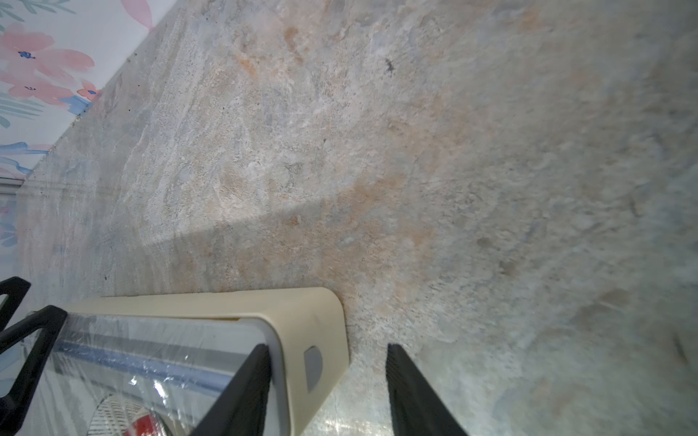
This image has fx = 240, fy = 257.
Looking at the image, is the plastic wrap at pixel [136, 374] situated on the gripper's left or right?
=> left
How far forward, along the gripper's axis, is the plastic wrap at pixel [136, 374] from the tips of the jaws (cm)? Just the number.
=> 2.6
